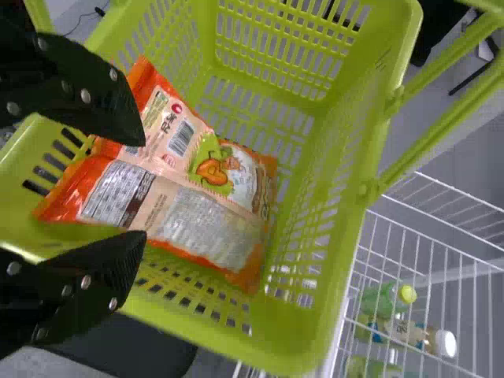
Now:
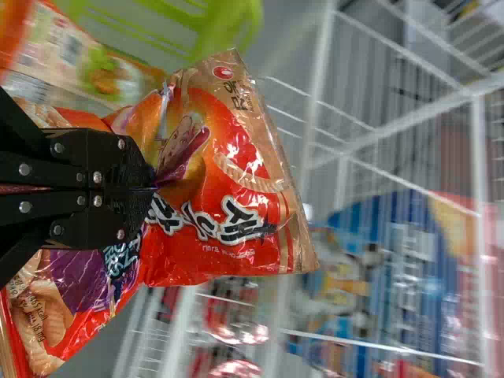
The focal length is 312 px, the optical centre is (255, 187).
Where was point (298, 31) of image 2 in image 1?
[474, 117]
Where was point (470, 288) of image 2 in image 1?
out of view
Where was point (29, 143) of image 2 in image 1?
on the gripper
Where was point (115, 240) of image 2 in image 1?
on the gripper
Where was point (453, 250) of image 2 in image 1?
out of view
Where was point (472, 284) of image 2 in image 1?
out of view
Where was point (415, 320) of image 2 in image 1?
out of view
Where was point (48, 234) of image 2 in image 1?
on the gripper
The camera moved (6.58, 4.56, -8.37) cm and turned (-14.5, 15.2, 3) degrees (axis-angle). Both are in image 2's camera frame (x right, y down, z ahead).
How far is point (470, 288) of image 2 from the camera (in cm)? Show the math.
Same point in image 1: out of view, so can't triangulate
Depth ≈ 34.9 cm
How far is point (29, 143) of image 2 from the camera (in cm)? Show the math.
Same point in image 1: it moves with the camera, so can't triangulate
Depth ≈ 10.0 cm
